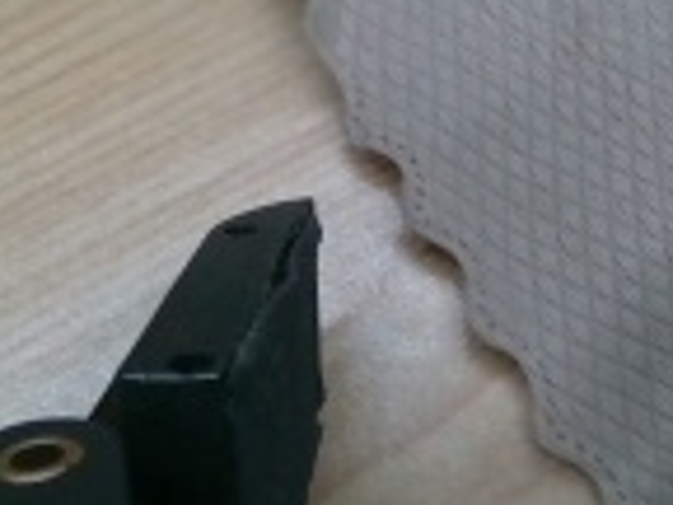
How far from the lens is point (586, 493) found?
0.10 m

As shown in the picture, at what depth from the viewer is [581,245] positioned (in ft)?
0.38

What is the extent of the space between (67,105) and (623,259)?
71 mm

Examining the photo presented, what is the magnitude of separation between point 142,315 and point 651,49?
0.232 feet

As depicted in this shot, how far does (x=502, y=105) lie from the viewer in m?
0.12

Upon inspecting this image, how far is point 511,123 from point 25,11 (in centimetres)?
6.5

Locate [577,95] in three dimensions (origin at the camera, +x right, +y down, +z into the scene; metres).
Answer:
(0.030, -0.020, 0.124)

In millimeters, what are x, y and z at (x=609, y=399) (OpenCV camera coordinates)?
(30, 16, 108)

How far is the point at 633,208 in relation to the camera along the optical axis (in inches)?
4.62

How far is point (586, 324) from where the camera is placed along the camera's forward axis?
0.367ft

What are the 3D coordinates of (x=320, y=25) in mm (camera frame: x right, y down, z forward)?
(-2, -29, 131)

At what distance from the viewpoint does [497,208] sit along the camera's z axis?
11.9cm

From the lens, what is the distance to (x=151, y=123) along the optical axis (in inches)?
5.02

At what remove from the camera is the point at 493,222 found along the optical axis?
118mm

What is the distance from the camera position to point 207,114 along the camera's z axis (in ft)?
0.42

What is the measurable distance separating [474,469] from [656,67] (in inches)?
2.21

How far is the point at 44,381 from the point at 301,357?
4.0cm
